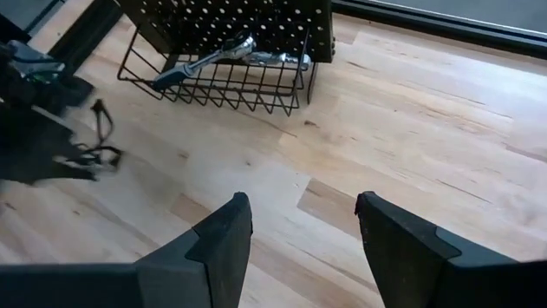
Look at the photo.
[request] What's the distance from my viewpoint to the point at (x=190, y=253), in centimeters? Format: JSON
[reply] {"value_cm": 6.1}
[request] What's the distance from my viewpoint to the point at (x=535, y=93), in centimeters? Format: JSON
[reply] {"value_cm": 34.3}
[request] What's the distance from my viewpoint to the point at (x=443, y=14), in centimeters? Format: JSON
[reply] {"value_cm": 40.5}
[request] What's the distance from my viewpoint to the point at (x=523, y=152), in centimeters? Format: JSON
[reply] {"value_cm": 32.2}
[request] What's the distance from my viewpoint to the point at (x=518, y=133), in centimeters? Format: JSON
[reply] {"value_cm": 33.1}
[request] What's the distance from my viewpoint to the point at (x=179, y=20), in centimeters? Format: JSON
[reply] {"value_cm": 40.3}
